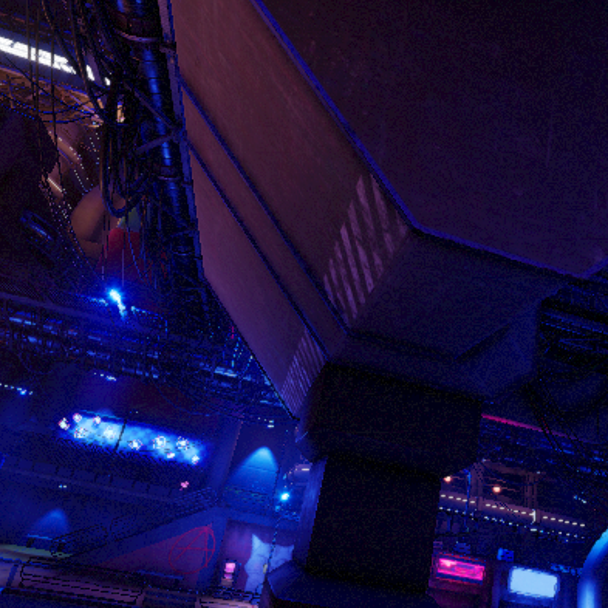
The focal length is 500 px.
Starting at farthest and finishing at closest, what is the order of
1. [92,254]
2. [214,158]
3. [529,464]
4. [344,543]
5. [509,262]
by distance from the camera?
[92,254]
[529,464]
[214,158]
[344,543]
[509,262]

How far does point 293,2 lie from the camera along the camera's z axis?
5185mm

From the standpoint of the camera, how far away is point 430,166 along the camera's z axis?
15.3 feet

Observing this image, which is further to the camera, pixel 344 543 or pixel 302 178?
pixel 344 543

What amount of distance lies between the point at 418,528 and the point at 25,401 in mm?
35749

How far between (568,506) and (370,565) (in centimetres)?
3897

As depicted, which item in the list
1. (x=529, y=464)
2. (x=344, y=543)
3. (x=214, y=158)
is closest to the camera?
(x=344, y=543)

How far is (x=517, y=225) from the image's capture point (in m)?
4.57

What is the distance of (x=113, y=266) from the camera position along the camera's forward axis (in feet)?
159

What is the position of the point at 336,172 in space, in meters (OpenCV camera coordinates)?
(0.38, -1.35, 5.34)

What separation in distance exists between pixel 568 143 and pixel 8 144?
126 feet

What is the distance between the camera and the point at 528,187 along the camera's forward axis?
187 inches

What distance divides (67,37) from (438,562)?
194 feet

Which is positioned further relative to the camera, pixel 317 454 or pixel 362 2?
pixel 317 454

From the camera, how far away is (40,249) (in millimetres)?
38042

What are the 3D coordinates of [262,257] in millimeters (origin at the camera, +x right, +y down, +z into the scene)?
(-657, -757, 8889)

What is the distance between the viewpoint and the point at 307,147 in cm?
568

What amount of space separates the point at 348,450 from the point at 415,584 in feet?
8.13

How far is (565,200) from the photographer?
15.6ft

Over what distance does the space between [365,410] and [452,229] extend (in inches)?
181

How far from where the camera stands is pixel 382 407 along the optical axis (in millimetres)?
8327

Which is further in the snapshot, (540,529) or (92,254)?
(92,254)

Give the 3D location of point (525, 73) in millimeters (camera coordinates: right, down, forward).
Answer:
(2410, -2452, 5340)
